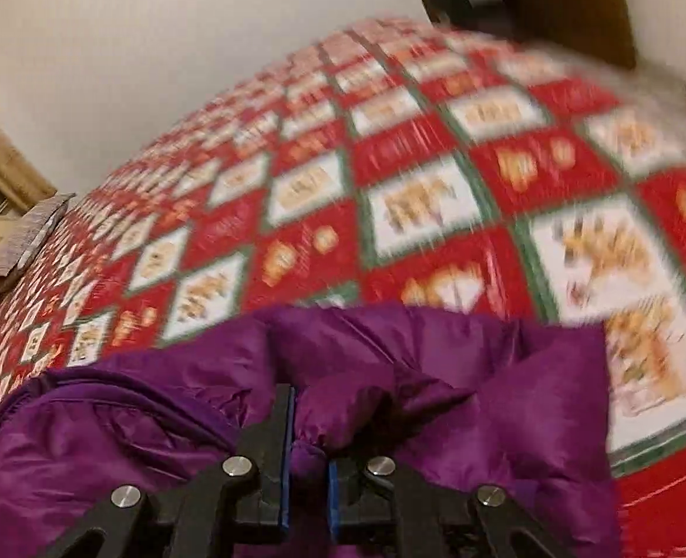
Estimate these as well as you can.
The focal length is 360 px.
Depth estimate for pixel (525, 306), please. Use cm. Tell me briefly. Measured from the camera, pixel (525, 306) is 17.4 centimetres away.
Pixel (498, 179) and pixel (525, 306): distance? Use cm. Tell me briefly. distance from pixel (498, 179) to pixel (525, 306) is roughly 11.3 centimetres
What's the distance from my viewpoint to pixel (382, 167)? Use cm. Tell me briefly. Pixel (382, 167) lies at roughly 31.6 centimetres from the camera.
